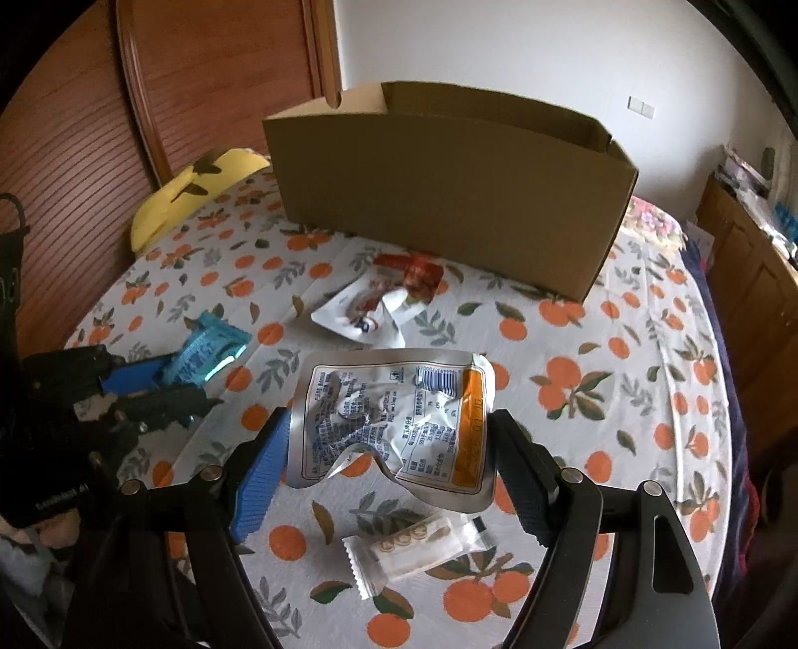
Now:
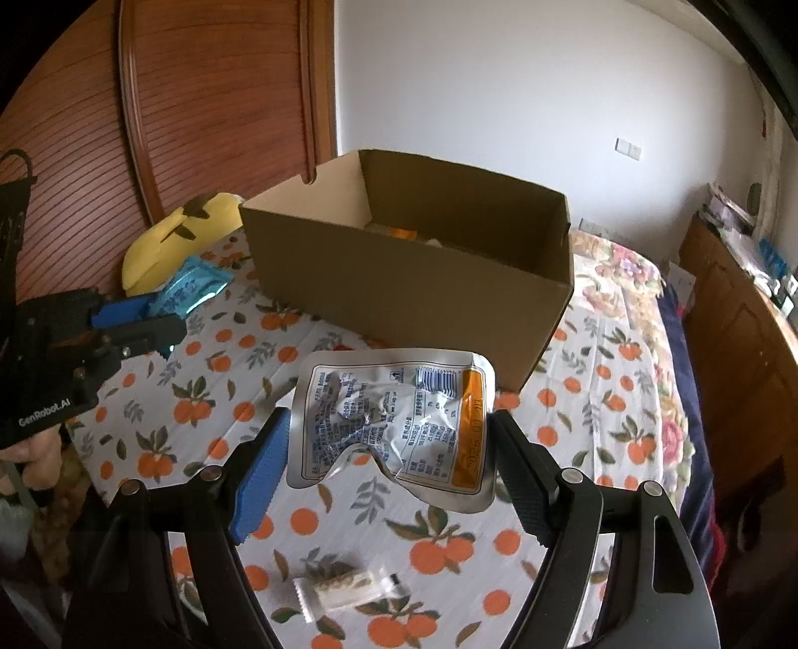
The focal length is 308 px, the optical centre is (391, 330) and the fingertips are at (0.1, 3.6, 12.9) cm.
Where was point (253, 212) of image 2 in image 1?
[279, 121]
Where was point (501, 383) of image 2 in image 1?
[565, 291]
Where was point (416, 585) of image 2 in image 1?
[502, 531]
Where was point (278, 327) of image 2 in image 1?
[307, 247]
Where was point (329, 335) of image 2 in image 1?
[367, 249]
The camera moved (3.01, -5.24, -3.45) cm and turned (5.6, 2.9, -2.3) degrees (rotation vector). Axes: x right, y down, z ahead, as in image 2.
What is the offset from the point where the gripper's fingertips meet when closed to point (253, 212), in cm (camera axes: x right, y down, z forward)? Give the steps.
In image 1: (279, 121)
Lens distortion: too large to triangulate
Estimated depth ≈ 25.5 cm
Right of the camera ≈ -13.1 cm
Down from the camera ≈ -11.2 cm
Offset = (right, down, depth) - fingertips = (-13.1, -11.2, 25.5) - (0.1, 3.6, 12.9) = (-13.2, -14.8, 12.6) cm
Would closing now pinch that exact spot? no
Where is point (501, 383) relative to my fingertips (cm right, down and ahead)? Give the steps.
In image 1: (565, 291)
Lens distortion: too large to triangulate
Estimated depth ≈ 26.3 cm
Right of the camera ≈ 10.0 cm
Down from the camera ≈ 4.8 cm
Offset = (right, down, depth) - fingertips = (10.0, 4.8, 26.3) - (0.1, 3.6, 12.9) = (9.9, 1.2, 13.4) cm
Would closing now pinch that exact spot? no
